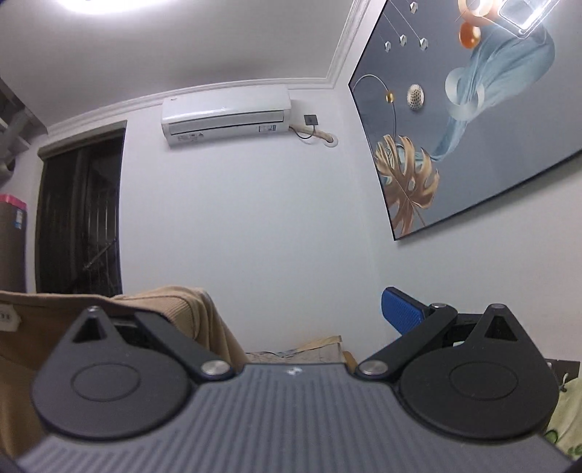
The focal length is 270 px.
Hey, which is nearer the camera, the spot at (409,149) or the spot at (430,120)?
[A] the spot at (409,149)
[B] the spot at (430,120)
[B] the spot at (430,120)
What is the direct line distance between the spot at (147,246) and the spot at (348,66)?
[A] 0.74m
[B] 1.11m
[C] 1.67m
[C] 1.67m
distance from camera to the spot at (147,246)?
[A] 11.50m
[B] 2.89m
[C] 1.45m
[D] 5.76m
[C] 1.45m
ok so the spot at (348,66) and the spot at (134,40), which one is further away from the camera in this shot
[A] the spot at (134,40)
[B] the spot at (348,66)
[B] the spot at (348,66)
